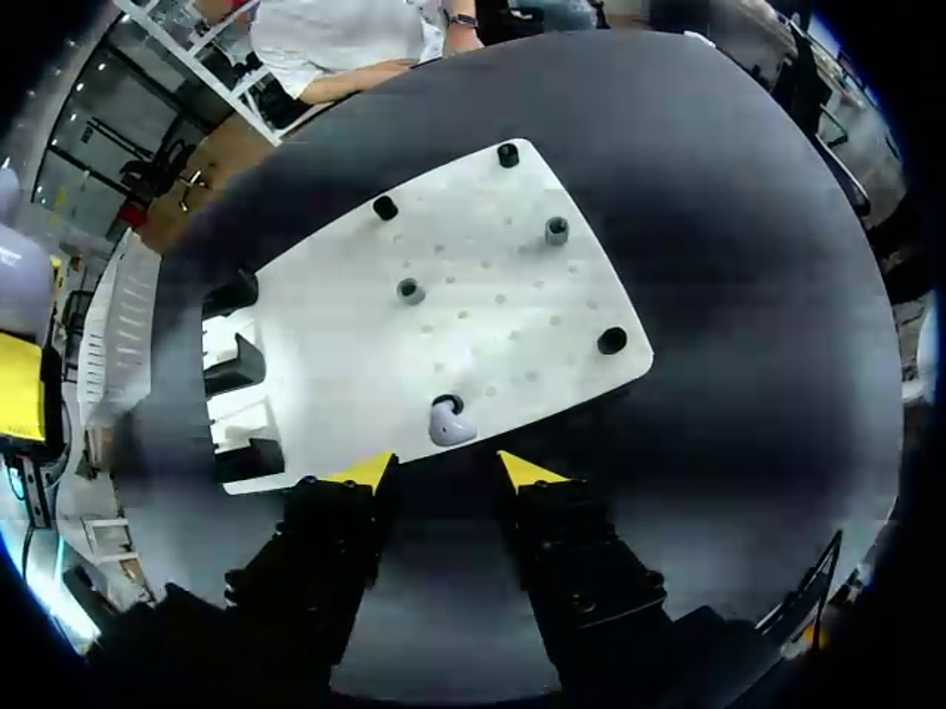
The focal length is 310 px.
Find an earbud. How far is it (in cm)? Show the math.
Pixel: (450, 426)
Opposite edges: (436, 399), (459, 446)
Size in the image = sqrt((459 - 436)**2 + (446 - 399)**2) = 52 px
True size ~ 2.1 cm
Depth = focal length * true size / size in the image = 310 * 2.1 / 52 = 12.5 cm
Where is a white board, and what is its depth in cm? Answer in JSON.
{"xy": [501, 294], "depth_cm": 15.0}
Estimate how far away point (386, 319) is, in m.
0.163
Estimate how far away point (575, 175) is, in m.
0.160
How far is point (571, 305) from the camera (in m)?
0.141
